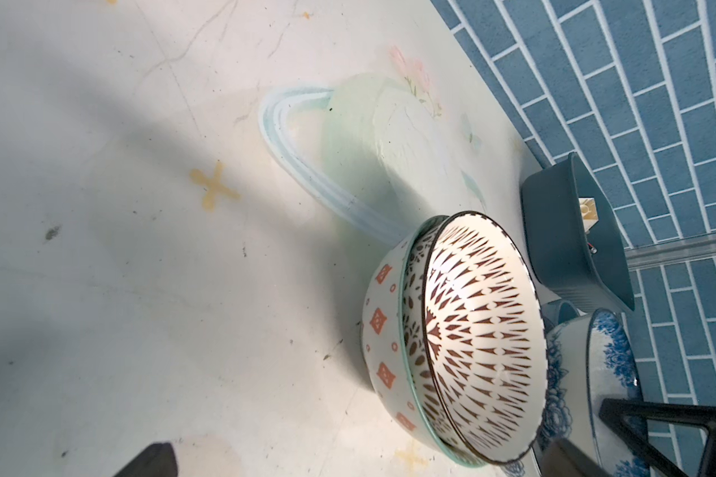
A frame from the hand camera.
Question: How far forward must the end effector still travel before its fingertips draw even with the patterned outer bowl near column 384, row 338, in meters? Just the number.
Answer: 0.068

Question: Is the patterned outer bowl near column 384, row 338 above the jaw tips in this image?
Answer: yes

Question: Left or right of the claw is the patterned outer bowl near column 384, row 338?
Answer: right

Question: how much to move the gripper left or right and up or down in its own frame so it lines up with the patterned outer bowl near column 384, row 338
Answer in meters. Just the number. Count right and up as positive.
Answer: [0.012, -0.028]

